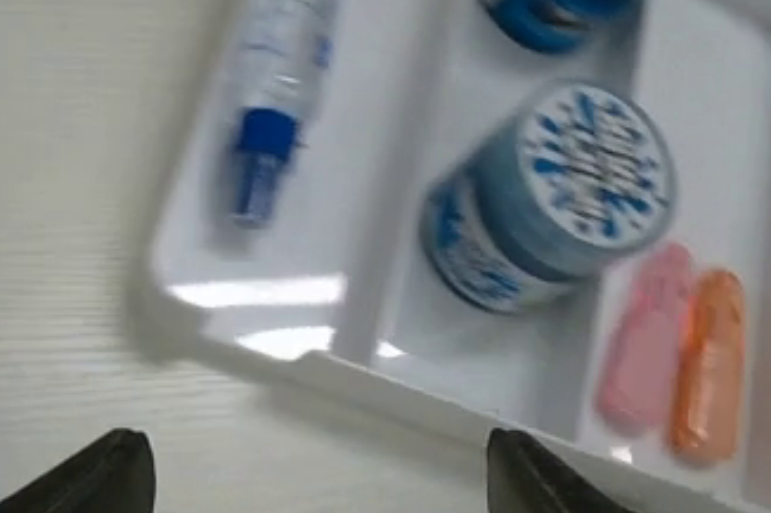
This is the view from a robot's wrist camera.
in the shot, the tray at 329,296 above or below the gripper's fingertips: Above.
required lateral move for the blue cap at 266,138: Left.
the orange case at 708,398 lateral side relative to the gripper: Right.
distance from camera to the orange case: 373 mm.
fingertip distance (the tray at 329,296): 190 mm.
